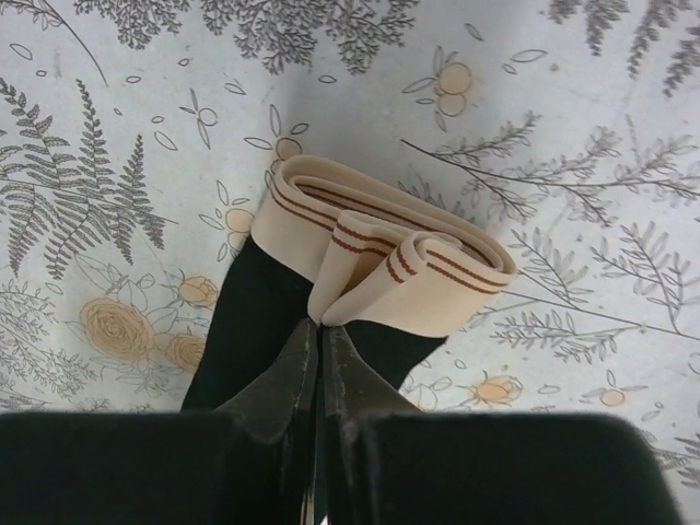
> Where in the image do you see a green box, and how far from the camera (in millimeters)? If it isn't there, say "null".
null
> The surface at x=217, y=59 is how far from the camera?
157 millimetres.
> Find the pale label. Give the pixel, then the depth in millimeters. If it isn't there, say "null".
null
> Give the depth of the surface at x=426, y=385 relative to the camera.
217 millimetres.
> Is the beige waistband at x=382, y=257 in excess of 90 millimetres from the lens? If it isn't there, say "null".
Yes.
